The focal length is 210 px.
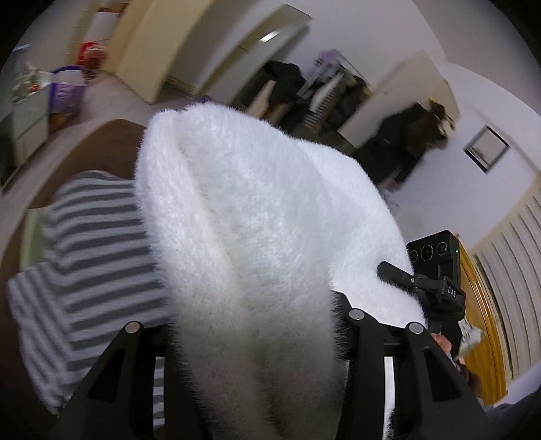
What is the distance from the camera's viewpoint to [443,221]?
137.8 cm

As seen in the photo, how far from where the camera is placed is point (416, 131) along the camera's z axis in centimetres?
124.0

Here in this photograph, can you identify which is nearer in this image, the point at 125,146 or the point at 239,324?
the point at 239,324

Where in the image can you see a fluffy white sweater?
(250, 237)

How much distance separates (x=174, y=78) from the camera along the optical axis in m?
1.57

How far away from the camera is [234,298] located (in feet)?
0.23

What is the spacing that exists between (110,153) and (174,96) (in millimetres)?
1814

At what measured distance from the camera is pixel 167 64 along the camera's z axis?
1065 millimetres

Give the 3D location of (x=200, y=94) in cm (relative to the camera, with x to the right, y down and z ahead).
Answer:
(-67.3, -124.3, 160.5)

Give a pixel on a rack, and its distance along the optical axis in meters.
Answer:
[331, 91], 1.524 meters

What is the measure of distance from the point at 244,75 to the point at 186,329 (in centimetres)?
206.8

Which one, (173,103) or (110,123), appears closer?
(110,123)

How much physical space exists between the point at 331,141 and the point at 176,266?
239.4 cm

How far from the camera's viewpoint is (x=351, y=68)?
1.52 meters

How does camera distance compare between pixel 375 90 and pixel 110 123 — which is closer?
pixel 110 123

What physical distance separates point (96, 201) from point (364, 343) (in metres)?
0.35

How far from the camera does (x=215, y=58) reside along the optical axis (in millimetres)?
1494

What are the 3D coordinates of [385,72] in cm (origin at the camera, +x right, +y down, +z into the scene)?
(120.4, -162.7, 149.9)

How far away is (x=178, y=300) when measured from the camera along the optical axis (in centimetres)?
6.7
